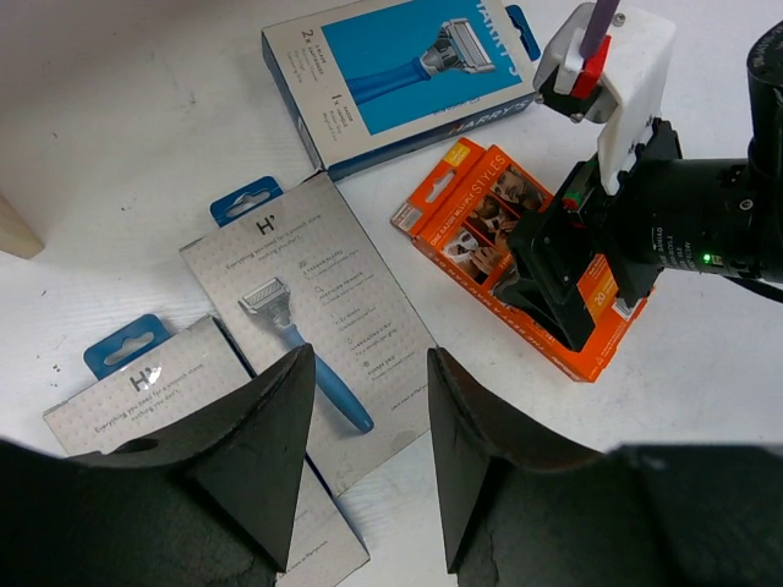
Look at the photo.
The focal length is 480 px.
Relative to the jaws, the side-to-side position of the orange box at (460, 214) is 0.055 meters right.
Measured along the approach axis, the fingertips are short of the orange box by 0.195 meters.
